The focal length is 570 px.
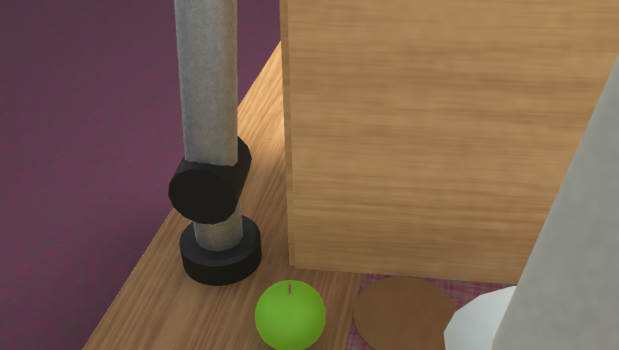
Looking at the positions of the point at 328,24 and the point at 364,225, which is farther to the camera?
the point at 364,225

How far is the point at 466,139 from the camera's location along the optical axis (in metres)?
0.481

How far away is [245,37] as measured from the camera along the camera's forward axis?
9.210 ft

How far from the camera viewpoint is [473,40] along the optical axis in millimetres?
430

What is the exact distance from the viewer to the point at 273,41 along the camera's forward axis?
2767 mm

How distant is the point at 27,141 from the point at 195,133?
1.789 m

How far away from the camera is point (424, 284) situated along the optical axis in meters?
0.567

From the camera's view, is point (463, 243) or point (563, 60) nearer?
point (563, 60)

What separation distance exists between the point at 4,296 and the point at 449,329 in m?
1.382

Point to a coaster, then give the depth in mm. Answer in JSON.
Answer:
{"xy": [403, 314], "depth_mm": 535}

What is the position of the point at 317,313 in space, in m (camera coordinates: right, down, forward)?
(0.007, 0.119, 0.485)

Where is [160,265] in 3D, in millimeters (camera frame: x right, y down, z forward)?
(-157, 95, 598)

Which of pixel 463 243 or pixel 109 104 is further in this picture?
pixel 109 104

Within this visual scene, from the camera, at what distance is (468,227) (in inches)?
21.08

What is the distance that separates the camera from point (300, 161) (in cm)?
51.3

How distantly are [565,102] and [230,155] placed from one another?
0.933 ft

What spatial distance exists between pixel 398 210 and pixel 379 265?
0.242 ft

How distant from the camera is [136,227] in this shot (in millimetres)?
1636
